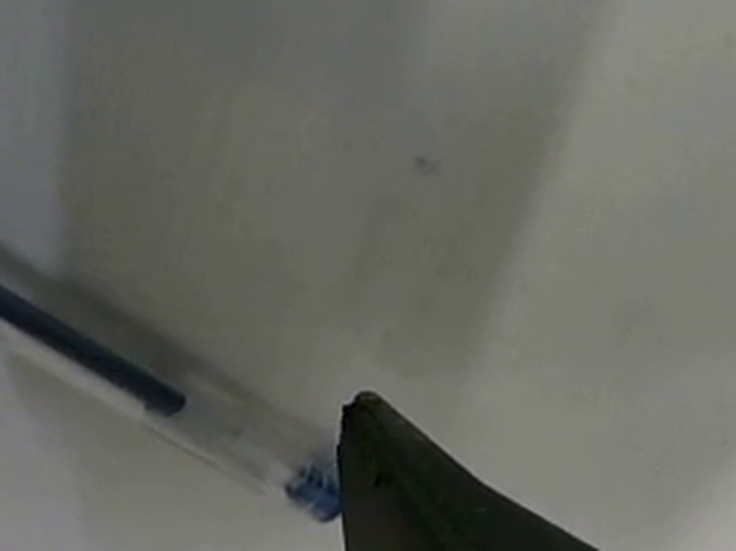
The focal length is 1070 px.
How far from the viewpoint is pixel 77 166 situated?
0.126 metres

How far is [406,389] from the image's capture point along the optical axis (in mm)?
159

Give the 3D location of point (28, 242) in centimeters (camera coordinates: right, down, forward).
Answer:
(-4.4, -0.4, 13.5)

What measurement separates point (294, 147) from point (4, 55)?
35mm

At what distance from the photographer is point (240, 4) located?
0.366 ft

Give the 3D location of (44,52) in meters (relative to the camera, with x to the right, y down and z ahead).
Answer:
(-0.036, -0.025, 0.114)

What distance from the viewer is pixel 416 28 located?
0.377 feet

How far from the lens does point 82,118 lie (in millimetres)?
121

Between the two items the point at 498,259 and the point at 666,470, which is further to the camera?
the point at 666,470

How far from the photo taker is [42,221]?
0.132 metres

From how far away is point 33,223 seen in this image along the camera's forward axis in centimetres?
13.2

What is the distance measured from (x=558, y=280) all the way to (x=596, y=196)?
15mm

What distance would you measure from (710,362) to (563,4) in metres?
0.065

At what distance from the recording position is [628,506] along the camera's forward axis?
0.183 metres

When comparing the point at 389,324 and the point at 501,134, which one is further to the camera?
the point at 389,324

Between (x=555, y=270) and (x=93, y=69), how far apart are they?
0.064m

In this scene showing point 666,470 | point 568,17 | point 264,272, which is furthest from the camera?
point 666,470

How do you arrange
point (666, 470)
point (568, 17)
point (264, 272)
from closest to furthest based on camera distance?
point (568, 17), point (264, 272), point (666, 470)

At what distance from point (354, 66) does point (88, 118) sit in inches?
1.23

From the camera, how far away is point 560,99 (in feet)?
0.403

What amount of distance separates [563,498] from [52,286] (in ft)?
0.299

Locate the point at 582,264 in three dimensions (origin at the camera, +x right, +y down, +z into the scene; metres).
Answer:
(0.027, -0.001, 0.142)

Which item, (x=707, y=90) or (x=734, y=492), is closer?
(x=707, y=90)
